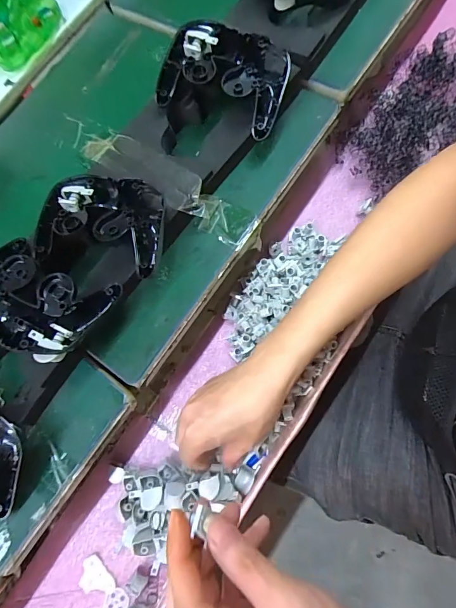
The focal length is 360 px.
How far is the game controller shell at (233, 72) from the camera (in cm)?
40.0
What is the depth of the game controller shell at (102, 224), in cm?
37.4
